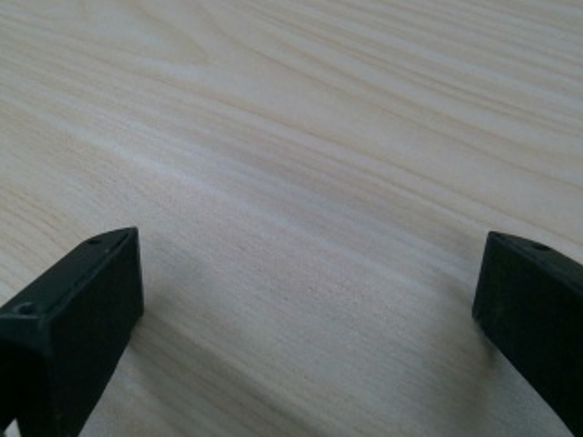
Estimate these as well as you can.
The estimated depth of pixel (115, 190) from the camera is 115 millimetres.
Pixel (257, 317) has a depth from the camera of 100 millimetres.
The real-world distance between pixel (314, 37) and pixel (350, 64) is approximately 19 millimetres.
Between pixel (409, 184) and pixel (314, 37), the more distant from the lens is pixel (314, 37).
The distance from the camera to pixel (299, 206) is 116 millimetres.
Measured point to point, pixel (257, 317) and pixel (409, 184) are 60 millimetres apart.
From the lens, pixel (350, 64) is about 145 millimetres away.
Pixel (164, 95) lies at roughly 134 millimetres from the camera.
